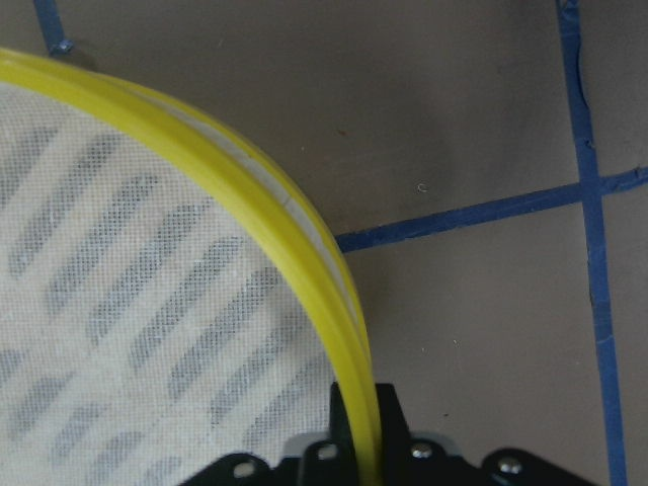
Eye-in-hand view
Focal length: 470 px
(1) How far does the point at [413, 159] lie from the point of view of this shot?
Solution: 236 millimeters
(2) From where this photo was taken, how far away is the point at [431, 455]?
Solution: 111 millimeters
(3) How far does the point at [84, 82] lie from the point of view of this shot?
Solution: 106 millimeters
(4) Depth comparison between the point at [120, 191] and the point at [477, 86]: which is farther?
Solution: the point at [477, 86]
